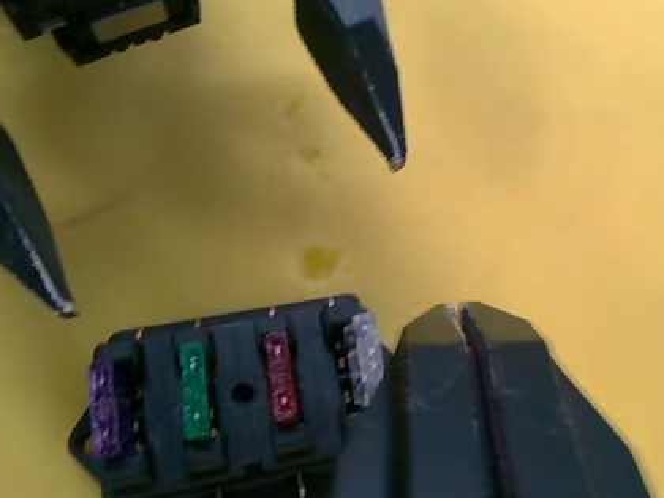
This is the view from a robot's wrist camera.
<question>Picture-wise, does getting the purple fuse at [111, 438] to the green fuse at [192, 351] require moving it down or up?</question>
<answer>up</answer>
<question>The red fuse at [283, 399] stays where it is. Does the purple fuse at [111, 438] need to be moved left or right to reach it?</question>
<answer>right</answer>
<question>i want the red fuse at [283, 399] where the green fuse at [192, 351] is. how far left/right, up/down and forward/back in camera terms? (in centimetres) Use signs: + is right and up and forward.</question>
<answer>-2.1, 1.1, 0.0</answer>
